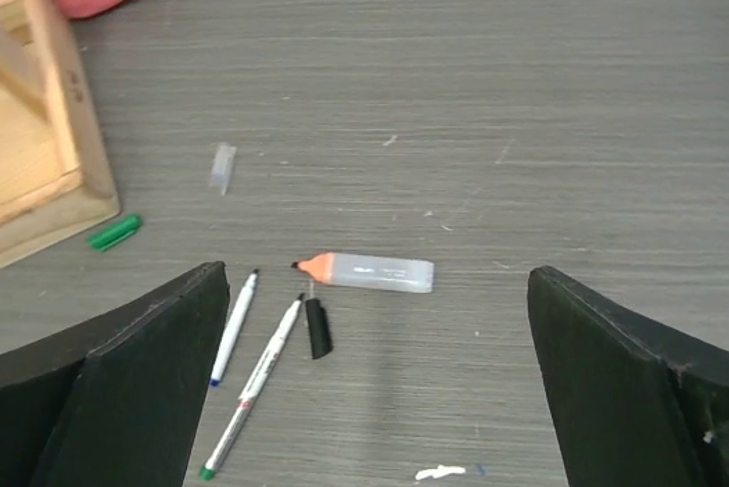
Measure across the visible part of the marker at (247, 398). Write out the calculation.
Actual size ≈ 13.5 cm
Edge pixels: (205, 479), (302, 294)
Size in the image = √((302 − 205)² + (479 − 294)²) = 209 px
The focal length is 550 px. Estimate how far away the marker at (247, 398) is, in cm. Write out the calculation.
Depth = focal length × actual size / size in the image = 550 × 13.5 / 209 = 35.5 cm
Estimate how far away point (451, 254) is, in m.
0.402
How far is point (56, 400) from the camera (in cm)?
7.3
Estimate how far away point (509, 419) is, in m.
0.353
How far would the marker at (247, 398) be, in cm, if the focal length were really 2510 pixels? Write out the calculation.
Depth = focal length × actual size / size in the image = 2510 × 13.5 / 209 = 162.1 cm
